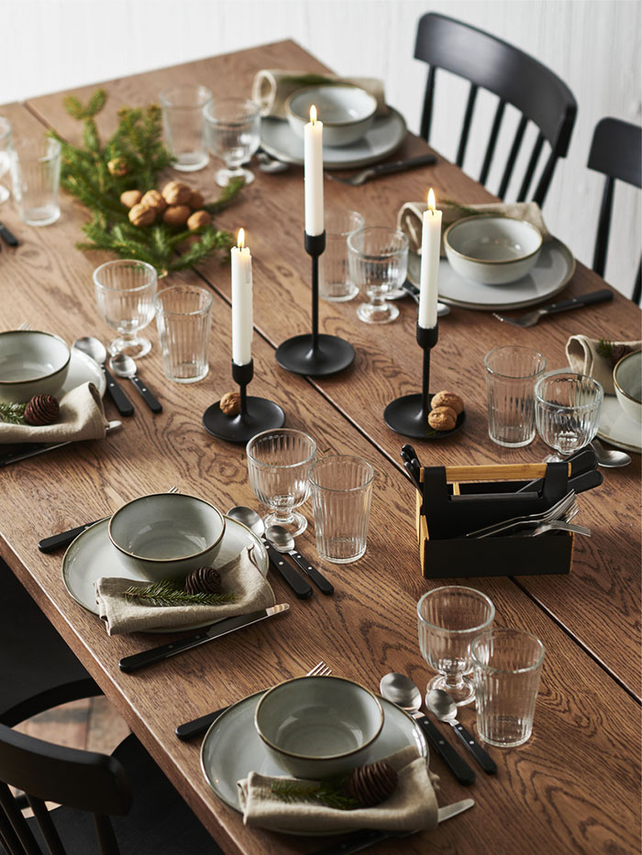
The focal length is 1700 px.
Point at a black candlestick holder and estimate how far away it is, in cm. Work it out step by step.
Location: (315, 342)
Endpoints: (315, 235), (315, 375)
Size in the image = 375 - 235 = 140 px
True size ≈ 21.5 cm
Depth = focal length * true size / size in the image = 1700 * 21.5 / 140 = 261.1 cm
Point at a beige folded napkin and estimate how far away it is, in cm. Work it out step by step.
Location: (324, 818)
Endpoints: (241, 809), (436, 796)
Size in the image = sqrt((436 - 241)^2 + (809 - 796)^2) = 195 px
True size ≈ 21.2 cm
Depth = focal length * true size / size in the image = 1700 * 21.2 / 195 = 184.8 cm
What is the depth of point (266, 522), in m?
2.29
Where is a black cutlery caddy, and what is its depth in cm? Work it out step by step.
Location: (484, 510)
Endpoints: (416, 523), (572, 534)
Size in the image = sqrt((572 - 416)^2 + (534 - 523)^2) = 156 px
True size ≈ 20.2 cm
Depth = focal length * true size / size in the image = 1700 * 20.2 / 156 = 220.1 cm
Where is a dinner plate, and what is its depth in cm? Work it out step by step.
Location: (252, 756)
Endpoints: (201, 758), (423, 734)
Size in the image = sqrt((423 - 201)^2 + (758 - 734)^2) = 223 px
True size ≈ 25.6 cm
Depth = focal length * true size / size in the image = 1700 * 25.6 / 223 = 195.2 cm
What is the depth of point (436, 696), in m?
2.02
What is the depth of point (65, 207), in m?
3.04
